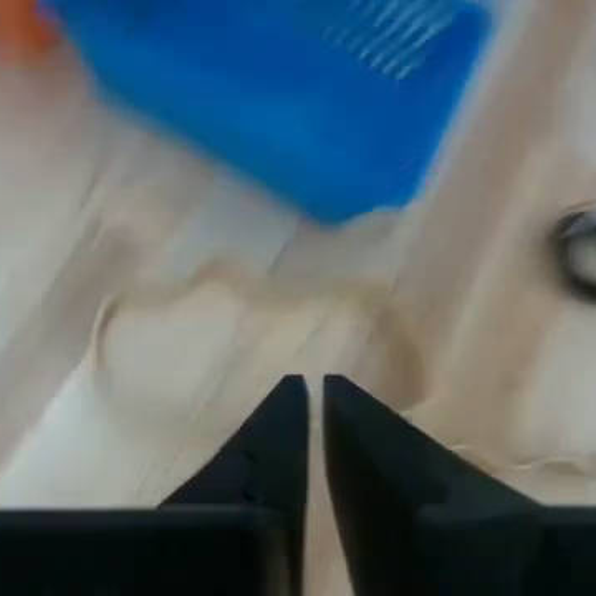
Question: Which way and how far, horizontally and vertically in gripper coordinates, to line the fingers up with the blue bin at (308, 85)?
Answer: right 1 centimetre, up 7 centimetres

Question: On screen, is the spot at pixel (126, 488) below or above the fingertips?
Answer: below

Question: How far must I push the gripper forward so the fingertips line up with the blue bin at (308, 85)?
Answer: about 19 centimetres

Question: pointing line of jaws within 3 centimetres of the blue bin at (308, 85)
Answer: no

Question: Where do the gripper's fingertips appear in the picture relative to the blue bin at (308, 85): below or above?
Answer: below

